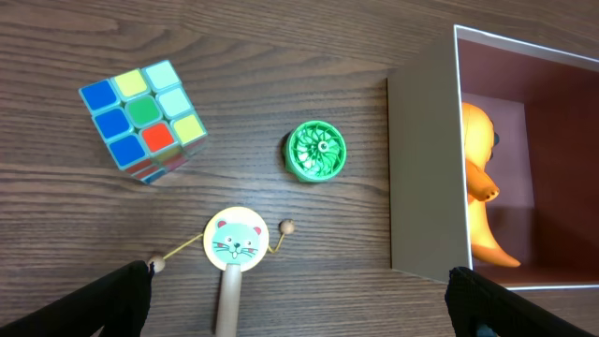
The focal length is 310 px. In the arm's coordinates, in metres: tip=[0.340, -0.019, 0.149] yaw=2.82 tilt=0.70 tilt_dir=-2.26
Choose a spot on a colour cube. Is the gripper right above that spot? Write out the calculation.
Colour cube: at (151, 127)
Spot straight below the gripper: (243, 246)
Offset right in the picture ≈ -0.065 m
Offset up in the picture ≈ 0.075 m
Picture right, in the arm's axes = (cos(yaw), sin(yaw)) = (cos(2.82), sin(2.82)) = (-0.949, 0.316)
Picture up, in the arm's axes = (-sin(yaw), cos(yaw)) = (-0.316, -0.949)
Move = offset right × picture right + offset up × picture up = -0.065 × (-0.949, 0.316) + 0.075 × (-0.316, -0.949) = (0.038, -0.092) m
New position = tip + move = (0.340, -0.019) + (0.038, -0.092) = (0.378, -0.111) m
Length of the move = √(0.038² + (-0.092)²) = 0.100 m
Lined up (within 0.02 m)? 0.100 ≥ 0.02, so no
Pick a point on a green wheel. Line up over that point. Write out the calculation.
Green wheel: at (314, 150)
Spot straight below the gripper: (243, 246)
Offset right in the picture ≈ 0.054 m
Offset up in the picture ≈ 0.079 m
Picture right, in the arm's axes = (cos(yaw), sin(yaw)) = (cos(2.82), sin(2.82)) = (-0.949, 0.316)
Picture up, in the arm's axes = (-sin(yaw), cos(yaw)) = (-0.316, -0.949)
Move = offset right × picture right + offset up × picture up = 0.054 × (-0.949, 0.316) + 0.079 × (-0.316, -0.949) = (-0.076, -0.058) m
New position = tip + move = (0.340, -0.019) + (-0.076, -0.058) = (0.264, -0.077) m
Length of the move = √((-0.076)² + (-0.058)²) = 0.096 m
Already lined up (within 0.02 m)? 0.096 ≥ 0.02, so no
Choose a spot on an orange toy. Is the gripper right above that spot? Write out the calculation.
Orange toy: at (479, 134)
Spot straight below the gripper: (243, 246)
Offset right in the picture ≈ 0.187 m
Offset up in the picture ≈ 0.094 m
Picture right, in the arm's axes = (cos(yaw), sin(yaw)) = (cos(2.82), sin(2.82)) = (-0.949, 0.316)
Picture up, in the arm's axes = (-sin(yaw), cos(yaw)) = (-0.316, -0.949)
Move = offset right × picture right + offset up × picture up = 0.187 × (-0.949, 0.316) + 0.094 × (-0.316, -0.949) = (-0.207, -0.030) m
New position = tip + move = (0.340, -0.019) + (-0.207, -0.030) = (0.133, -0.049) m
Length of the move = √((-0.207)² + (-0.030)²) = 0.209 m
Lined up (within 0.02 m)? 0.209 ≥ 0.02, so no
